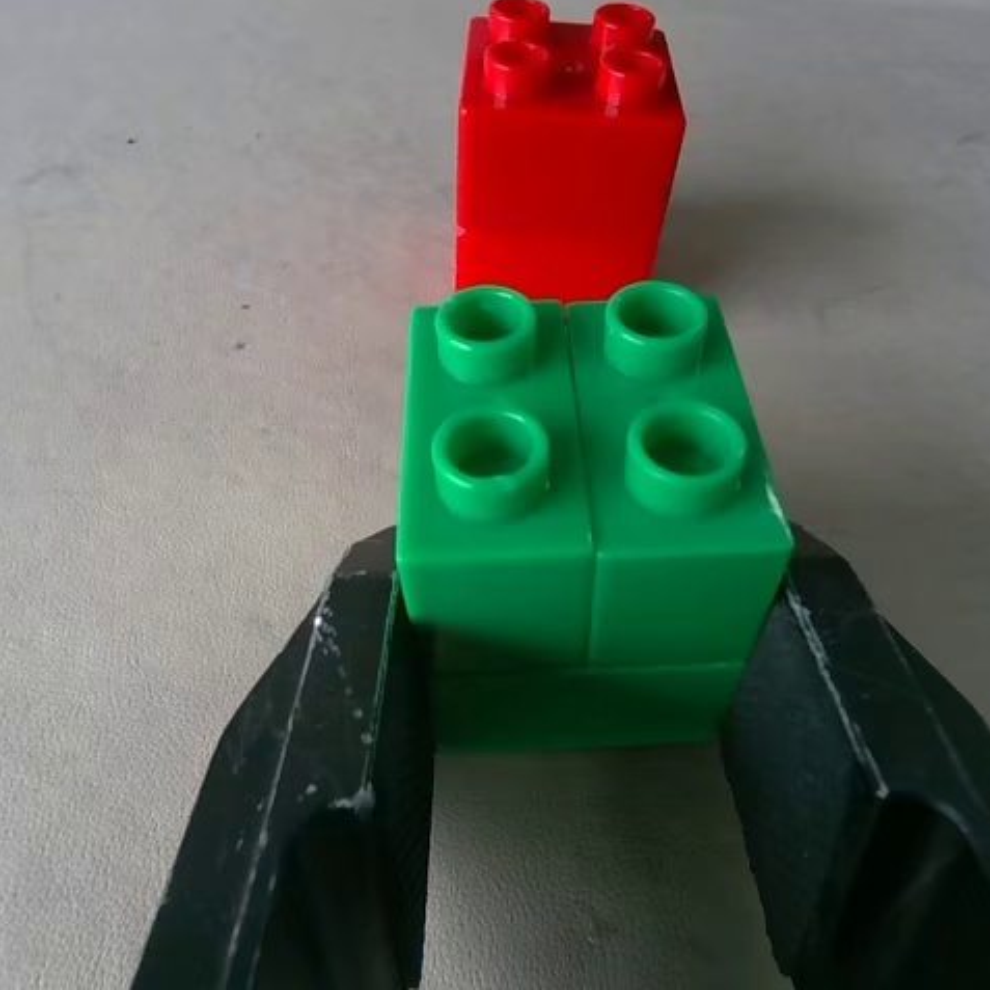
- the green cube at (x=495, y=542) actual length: 3.8 cm
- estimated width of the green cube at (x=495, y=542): 1.6 cm
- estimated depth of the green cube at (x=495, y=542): 6.8 cm
